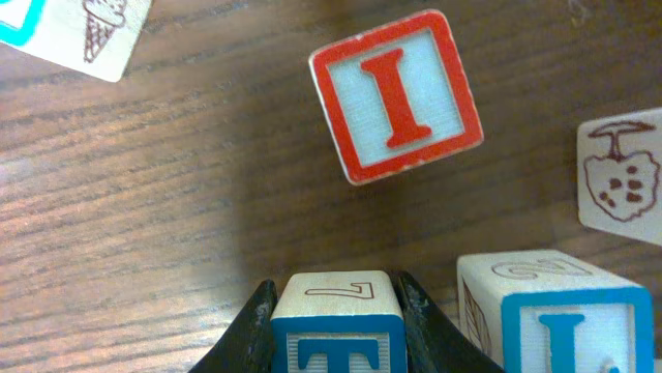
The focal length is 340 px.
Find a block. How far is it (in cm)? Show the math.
Pixel: (389, 77)
Edges: (327, 119), (464, 74)
Apparent size = sqrt((464 - 327)**2 + (119 - 74)**2) = 144 px
Physical size ~ 2.9 cm
Distance from the camera = focal length * physical size / apparent size = 340 * 2.9 / 144 = 6.8 cm
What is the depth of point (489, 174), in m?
0.098
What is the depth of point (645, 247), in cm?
9.6
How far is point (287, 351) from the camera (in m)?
0.072
